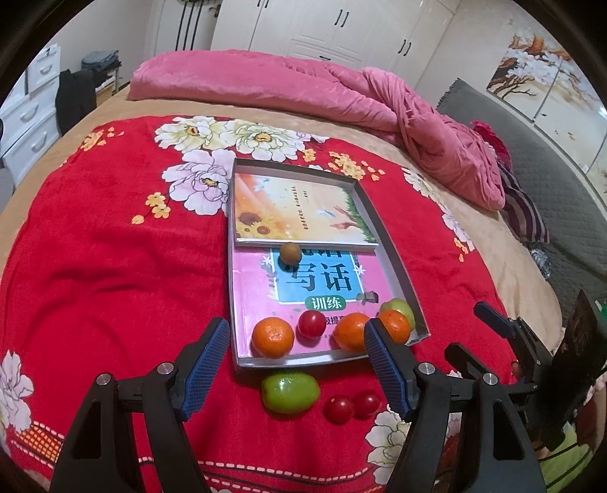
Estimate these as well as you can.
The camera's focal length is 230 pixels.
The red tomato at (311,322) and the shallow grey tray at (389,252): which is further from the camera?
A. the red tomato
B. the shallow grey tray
B. the shallow grey tray
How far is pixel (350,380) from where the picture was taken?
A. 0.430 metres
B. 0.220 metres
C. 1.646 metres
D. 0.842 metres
B. 0.220 metres
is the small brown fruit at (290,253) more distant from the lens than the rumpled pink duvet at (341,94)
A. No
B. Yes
A. No
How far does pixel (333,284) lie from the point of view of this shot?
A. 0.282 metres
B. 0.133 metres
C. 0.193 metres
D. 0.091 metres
A. 0.282 metres
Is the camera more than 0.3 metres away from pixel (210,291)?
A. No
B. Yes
A. No
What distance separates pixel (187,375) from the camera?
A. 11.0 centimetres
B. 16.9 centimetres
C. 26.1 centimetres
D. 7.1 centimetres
D. 7.1 centimetres
